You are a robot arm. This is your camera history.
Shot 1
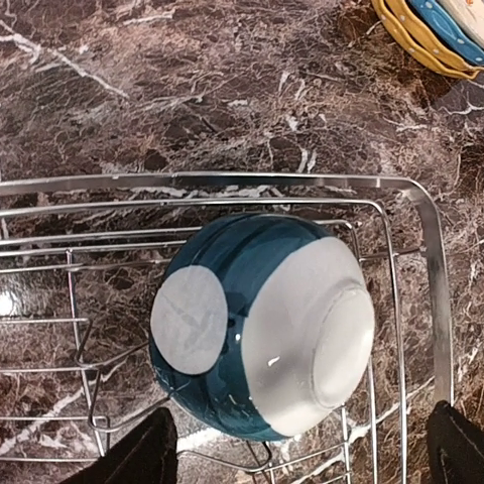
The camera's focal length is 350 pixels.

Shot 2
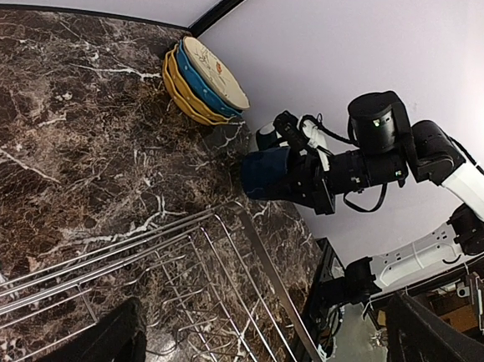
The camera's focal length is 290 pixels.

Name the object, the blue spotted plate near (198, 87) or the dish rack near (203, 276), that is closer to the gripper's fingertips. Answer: the dish rack
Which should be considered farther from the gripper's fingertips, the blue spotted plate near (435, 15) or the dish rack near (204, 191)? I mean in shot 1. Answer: the blue spotted plate
